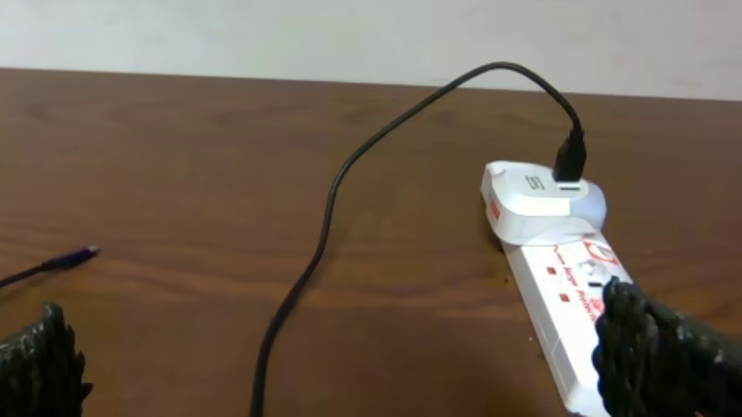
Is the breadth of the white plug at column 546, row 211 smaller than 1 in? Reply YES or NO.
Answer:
NO
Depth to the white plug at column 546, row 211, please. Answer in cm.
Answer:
32 cm
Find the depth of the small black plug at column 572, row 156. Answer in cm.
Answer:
33 cm
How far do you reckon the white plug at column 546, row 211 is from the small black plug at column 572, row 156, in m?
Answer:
0.04 m
